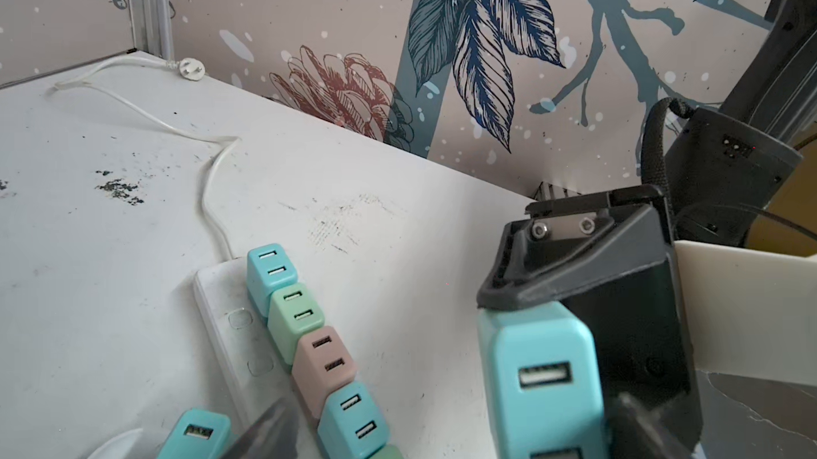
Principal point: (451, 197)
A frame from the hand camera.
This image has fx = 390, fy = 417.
1. Please provide the x, y, z coordinates, in cm, of the teal charger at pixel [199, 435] in a frame centered at the closed fingertips of the gripper and aligned with the camera (x right, y down, z forward).
[-13.0, 6.7, 10.6]
